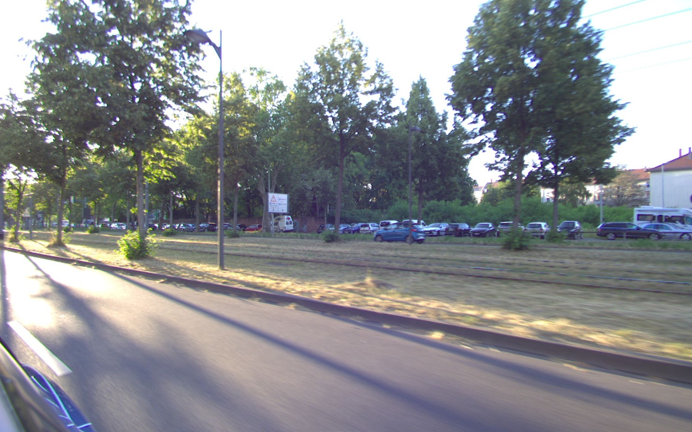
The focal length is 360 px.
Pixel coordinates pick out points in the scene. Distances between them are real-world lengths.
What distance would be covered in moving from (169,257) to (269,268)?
616cm

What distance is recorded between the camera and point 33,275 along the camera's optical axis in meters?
10.4

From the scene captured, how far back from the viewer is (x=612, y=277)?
27.4ft

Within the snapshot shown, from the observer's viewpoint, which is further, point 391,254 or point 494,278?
point 391,254

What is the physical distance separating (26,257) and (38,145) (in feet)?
16.4

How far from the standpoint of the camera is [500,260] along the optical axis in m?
12.2

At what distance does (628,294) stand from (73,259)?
1636 centimetres

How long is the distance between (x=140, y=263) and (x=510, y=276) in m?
10.8

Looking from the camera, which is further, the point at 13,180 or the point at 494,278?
the point at 13,180

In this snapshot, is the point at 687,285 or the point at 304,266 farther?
the point at 304,266

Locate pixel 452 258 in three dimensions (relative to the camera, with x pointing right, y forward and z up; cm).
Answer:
(371, 1268, -146)

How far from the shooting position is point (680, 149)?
254 ft

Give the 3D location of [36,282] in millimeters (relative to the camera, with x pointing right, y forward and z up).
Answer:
(-7771, 8988, -1631)

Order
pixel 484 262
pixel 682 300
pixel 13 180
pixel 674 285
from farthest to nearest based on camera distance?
pixel 13 180 > pixel 484 262 > pixel 674 285 > pixel 682 300

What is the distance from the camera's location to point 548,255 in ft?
44.3

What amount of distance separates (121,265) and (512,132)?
1526 cm

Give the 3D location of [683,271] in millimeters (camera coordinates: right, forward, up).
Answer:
(8621, 9361, -1370)

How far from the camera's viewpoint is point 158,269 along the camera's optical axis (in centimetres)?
997

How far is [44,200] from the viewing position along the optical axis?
6862 cm

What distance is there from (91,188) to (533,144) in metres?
47.3

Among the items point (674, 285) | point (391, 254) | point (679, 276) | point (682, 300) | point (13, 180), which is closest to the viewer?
point (682, 300)

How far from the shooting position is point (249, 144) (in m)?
26.6

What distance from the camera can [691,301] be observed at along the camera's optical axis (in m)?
5.86
